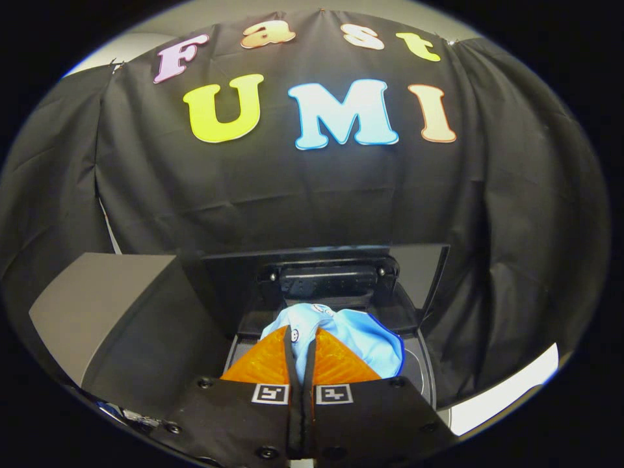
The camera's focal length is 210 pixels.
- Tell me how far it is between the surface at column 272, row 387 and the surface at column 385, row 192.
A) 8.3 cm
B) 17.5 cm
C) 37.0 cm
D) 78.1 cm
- D
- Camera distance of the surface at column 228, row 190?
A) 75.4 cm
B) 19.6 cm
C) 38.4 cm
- A
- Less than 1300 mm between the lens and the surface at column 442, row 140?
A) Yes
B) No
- A
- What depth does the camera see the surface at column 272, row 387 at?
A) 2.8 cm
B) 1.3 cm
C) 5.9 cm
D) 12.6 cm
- C
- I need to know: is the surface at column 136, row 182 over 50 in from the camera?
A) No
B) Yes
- A
